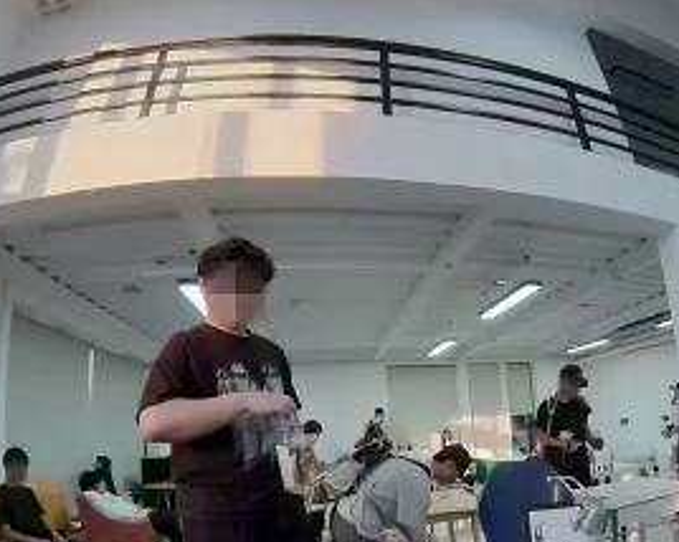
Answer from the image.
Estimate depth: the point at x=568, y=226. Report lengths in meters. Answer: It's about 2.855 meters away.
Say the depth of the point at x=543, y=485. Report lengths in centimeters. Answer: 127.1 centimeters from the camera.
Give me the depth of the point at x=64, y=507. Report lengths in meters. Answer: Approximately 3.025 meters.
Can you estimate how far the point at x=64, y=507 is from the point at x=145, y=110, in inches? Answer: Just about 141.8 inches.
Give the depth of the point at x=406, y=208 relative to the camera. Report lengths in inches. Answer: Looks like 110.1 inches.
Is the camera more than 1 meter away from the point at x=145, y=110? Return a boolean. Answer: True
